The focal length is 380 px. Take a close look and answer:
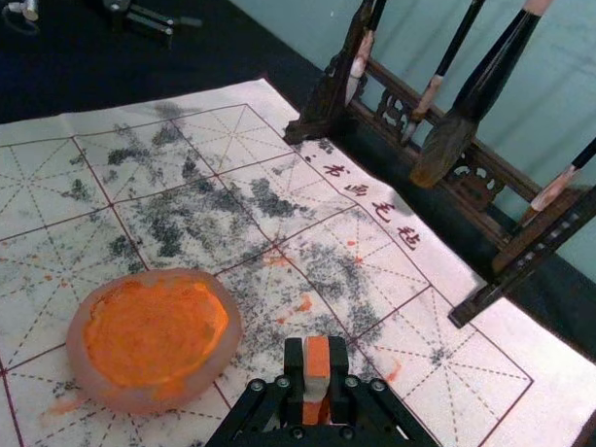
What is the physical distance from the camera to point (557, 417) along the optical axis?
269mm

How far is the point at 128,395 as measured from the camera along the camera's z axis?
0.203 meters

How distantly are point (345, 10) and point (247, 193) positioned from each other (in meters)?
0.313

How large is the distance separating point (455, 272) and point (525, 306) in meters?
0.065

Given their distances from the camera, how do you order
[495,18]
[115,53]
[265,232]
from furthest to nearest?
1. [115,53]
2. [495,18]
3. [265,232]

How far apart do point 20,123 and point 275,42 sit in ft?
1.247

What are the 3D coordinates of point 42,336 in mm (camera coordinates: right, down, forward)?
(-161, 71, 237)

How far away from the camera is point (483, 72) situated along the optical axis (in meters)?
0.260

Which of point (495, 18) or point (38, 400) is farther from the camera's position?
point (495, 18)

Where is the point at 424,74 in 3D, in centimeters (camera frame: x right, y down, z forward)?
(15.1, -17.8, 45.6)

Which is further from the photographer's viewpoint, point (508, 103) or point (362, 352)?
point (508, 103)

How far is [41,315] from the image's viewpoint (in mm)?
245

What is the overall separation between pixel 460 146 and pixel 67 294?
30.3cm

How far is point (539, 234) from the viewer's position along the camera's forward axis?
27.3cm

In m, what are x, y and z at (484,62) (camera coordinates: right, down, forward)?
(0.126, -0.109, 0.258)

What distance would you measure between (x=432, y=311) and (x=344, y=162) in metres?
0.188

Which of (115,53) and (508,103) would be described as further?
(115,53)

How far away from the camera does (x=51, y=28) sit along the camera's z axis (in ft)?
1.561

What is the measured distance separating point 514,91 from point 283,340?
334mm

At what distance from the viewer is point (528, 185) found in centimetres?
27.6

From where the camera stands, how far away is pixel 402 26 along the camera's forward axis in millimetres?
455

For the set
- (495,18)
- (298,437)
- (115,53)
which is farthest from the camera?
(115,53)

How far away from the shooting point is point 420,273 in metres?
0.336
